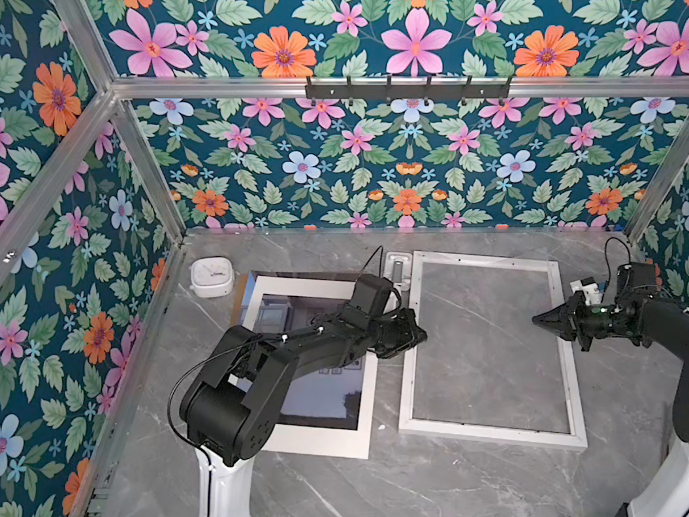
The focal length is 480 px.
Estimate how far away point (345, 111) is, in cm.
100.7
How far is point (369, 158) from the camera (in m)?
1.101
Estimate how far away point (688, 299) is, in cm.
106.0
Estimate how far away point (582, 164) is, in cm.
111.1
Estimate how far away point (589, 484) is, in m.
0.841
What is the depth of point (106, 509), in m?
0.822
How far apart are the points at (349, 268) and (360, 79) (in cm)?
42.7
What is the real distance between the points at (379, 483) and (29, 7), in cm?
96.9
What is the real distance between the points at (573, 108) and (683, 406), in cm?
67.8
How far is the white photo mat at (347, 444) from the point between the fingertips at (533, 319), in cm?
43.5
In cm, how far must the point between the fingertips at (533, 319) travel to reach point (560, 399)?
16.2
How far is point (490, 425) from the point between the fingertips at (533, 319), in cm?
22.2
